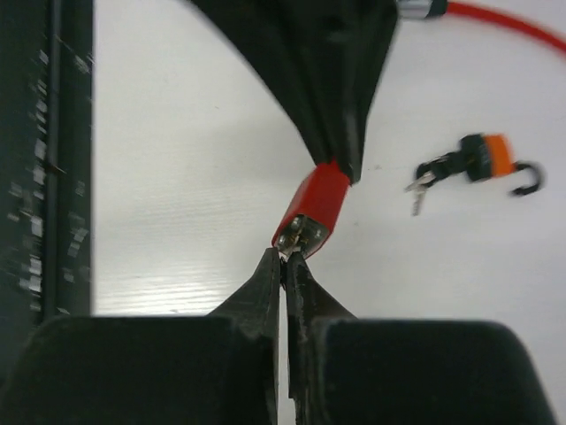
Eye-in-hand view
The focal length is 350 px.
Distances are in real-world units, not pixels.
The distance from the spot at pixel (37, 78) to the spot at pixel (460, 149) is 16 inches.
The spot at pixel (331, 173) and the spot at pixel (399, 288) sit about 8 inches from each other.
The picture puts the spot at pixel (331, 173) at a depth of 6 inches.
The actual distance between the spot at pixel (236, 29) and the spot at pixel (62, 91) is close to 12 inches.
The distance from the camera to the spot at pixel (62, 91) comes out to 13 inches.
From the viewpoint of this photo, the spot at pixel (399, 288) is 13 inches away.
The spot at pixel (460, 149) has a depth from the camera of 14 inches.
